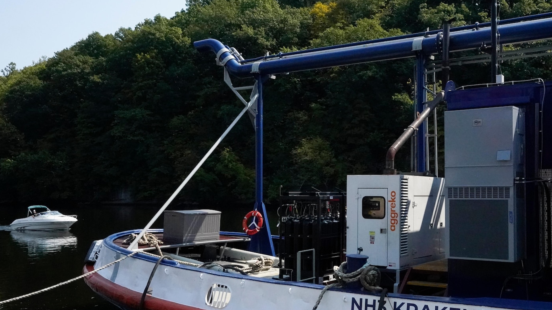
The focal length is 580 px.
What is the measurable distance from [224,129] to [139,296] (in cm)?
4112

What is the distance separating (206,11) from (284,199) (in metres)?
53.9

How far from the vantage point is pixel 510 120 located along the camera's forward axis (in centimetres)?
656

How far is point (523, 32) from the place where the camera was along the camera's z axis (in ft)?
31.6

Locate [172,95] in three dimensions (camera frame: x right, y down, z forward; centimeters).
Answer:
(-977, -559, 5439)

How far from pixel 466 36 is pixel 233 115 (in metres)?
38.8

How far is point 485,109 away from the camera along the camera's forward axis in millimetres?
6742

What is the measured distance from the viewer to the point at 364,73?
39.3 m

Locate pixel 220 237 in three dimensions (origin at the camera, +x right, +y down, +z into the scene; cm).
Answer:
(-128, 189, 1316)

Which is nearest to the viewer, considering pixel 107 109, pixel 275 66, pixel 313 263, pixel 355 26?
pixel 313 263

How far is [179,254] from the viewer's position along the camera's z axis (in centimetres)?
1244

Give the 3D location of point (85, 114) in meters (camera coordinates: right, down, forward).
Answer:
(-19.50, -4.12, 58.91)

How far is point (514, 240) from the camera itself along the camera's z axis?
257 inches

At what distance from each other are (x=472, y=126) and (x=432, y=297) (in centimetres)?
204

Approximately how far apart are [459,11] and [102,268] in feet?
114

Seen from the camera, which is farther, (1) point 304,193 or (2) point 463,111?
(1) point 304,193

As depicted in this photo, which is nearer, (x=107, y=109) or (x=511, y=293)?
(x=511, y=293)

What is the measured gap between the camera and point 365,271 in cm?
668

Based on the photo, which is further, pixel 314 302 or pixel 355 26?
pixel 355 26

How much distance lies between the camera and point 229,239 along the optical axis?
504 inches

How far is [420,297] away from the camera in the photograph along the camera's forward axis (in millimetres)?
6365

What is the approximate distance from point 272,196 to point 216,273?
32.5 m

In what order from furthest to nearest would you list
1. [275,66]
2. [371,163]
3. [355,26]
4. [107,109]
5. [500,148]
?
[107,109], [355,26], [371,163], [275,66], [500,148]
